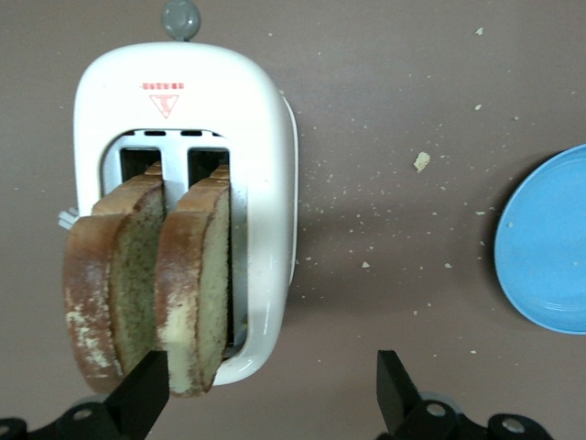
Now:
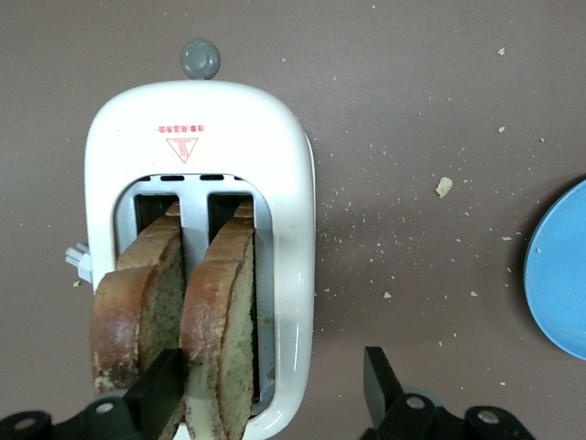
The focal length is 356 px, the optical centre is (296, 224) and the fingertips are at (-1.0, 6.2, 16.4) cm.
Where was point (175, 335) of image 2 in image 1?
[149, 286]
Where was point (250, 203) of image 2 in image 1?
[226, 164]
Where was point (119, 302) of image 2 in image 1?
[90, 243]
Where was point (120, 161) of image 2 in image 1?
[106, 116]
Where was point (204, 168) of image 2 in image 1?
[184, 123]
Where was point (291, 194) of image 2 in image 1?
[265, 151]
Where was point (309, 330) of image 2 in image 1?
[283, 280]
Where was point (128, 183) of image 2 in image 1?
[114, 137]
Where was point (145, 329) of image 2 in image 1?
[116, 270]
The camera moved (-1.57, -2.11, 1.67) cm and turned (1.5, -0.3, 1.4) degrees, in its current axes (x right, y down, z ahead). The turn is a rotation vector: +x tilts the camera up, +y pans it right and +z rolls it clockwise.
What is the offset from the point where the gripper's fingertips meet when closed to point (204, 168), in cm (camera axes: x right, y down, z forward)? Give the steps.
In image 1: (184, 123)
Lens distortion: small
With the camera's turn undone = (184, 123) rotated by (-1.5, 0.3, -1.4) degrees = (185, 136)
Disparity in y = 136 - 168 = -32 px
Pixels from centre = 136 - 224 = -88 px
Depth = (focal length × move down - pixels from centre × move ahead) / disparity = (356 × (-2.11) - (-88) × 1.67) / (-32) = (-751.16 - (-146.96)) / (-32) = -604.2 / (-32) = 18.9 cm
Right of the camera = (x - centre x) × depth / focal length = (204 - 296) × 18.9 / 356 = -4.9 cm
Down from the camera = (y - centre y) × depth / focal length = (168 - 224) × 18.9 / 356 = -3.0 cm
Offset = (right, down, depth) - fingertips = (-4.9, -3.0, 18.9) - (-1.0, 6.2, 16.4) = (-3.9, -9.2, 2.5) cm
Between the fingers? no
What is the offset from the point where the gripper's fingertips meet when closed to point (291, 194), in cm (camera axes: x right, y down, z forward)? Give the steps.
In image 1: (265, 151)
Lens distortion: small
With the camera's turn undone = (265, 151) rotated by (-1.5, 0.3, -1.4) degrees = (265, 161)
Disparity in y = 161 - 194 = -33 px
Pixels from centre = 161 - 224 = -63 px
Depth = (focal length × move down - pixels from centre × move ahead) / disparity = (356 × (-2.11) - (-63) × 1.67) / (-33) = (-751.16 - (-105.21)) / (-33) = -645.95 / (-33) = 19.6 cm
Right of the camera = (x - centre x) × depth / focal length = (291 - 296) × 19.6 / 356 = -0.3 cm
Down from the camera = (y - centre y) × depth / focal length = (194 - 224) × 19.6 / 356 = -1.7 cm
Offset = (right, down, depth) - fingertips = (-0.3, -1.7, 19.6) - (-1.0, 6.2, 16.4) = (0.7, -7.9, 3.2) cm
Between the fingers? no
